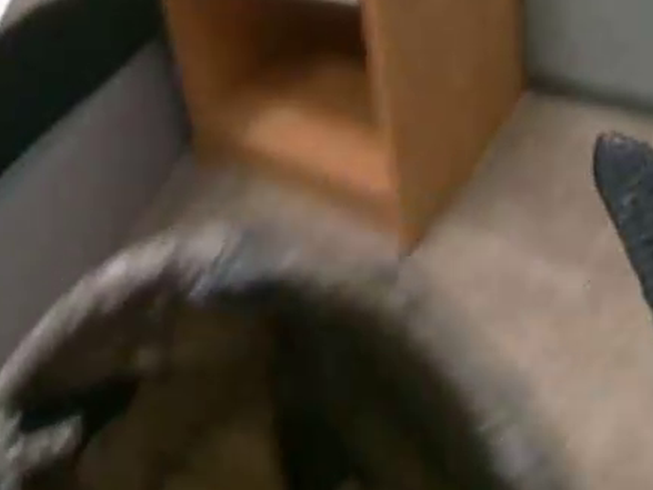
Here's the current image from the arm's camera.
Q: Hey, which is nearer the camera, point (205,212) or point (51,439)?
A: Point (51,439)
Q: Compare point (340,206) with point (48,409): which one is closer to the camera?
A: Point (48,409)
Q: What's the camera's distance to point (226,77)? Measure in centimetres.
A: About 116.2 centimeters
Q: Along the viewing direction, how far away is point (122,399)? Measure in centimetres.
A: About 31.4 centimeters
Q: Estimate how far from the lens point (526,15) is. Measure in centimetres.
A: About 108.5 centimeters
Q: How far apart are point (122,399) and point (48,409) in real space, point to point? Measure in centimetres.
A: About 3.4 centimeters
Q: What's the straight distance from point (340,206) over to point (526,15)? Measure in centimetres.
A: About 34.1 centimeters
